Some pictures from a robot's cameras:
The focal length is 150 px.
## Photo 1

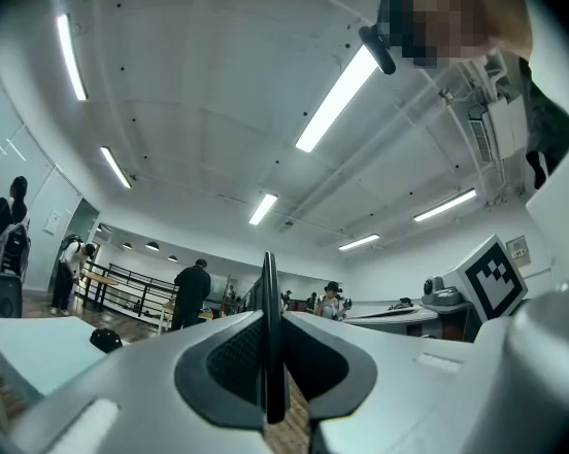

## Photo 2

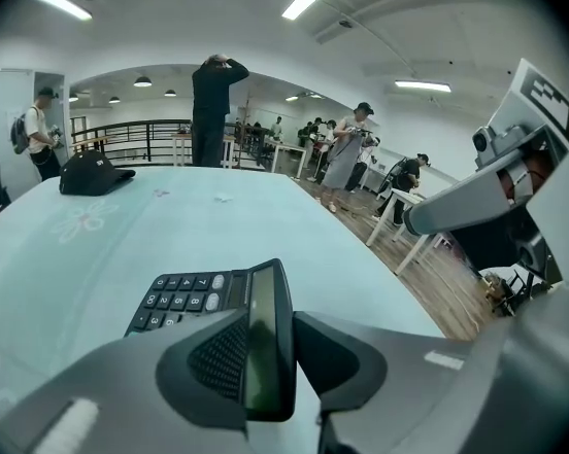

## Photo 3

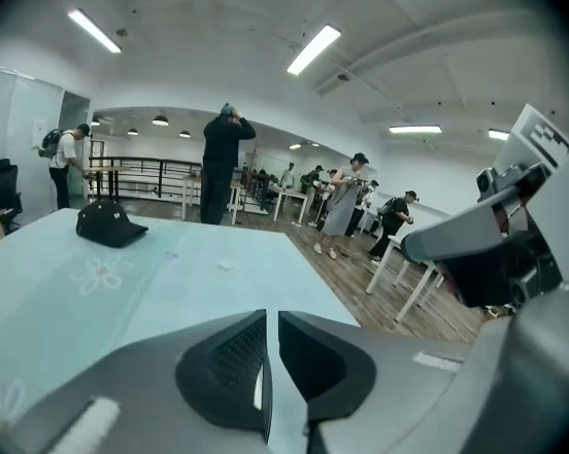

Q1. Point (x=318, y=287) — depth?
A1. 0.45 m

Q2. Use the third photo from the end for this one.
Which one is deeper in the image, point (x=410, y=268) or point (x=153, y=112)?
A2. point (x=410, y=268)

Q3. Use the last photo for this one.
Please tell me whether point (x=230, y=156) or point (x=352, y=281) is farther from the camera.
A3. point (x=352, y=281)

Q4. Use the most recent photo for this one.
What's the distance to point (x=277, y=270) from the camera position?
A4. 0.48 m

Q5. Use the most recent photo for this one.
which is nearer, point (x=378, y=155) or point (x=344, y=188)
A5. point (x=344, y=188)

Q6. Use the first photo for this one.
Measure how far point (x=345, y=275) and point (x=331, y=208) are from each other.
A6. 3.29 m

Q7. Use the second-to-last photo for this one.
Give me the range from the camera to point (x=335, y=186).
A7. 2.27 m

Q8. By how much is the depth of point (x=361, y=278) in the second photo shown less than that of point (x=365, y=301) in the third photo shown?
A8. 1.40 m

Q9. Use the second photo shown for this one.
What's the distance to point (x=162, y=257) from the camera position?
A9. 0.18 m

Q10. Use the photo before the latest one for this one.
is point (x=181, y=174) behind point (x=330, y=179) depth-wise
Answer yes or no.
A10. no

